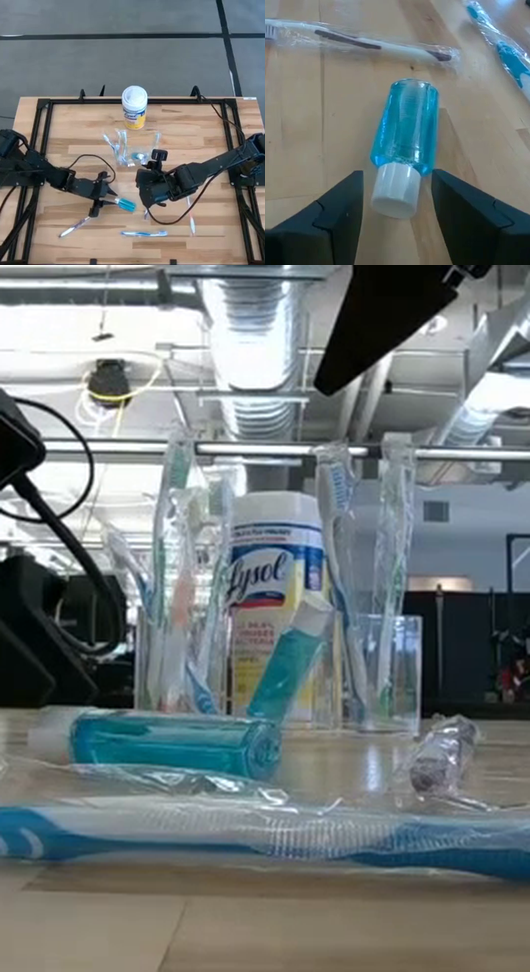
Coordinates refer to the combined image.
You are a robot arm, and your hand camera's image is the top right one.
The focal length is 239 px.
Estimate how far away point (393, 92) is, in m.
0.158
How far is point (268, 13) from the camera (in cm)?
25.0
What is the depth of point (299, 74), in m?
0.192
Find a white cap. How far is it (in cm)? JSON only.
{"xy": [394, 193], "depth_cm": 11.0}
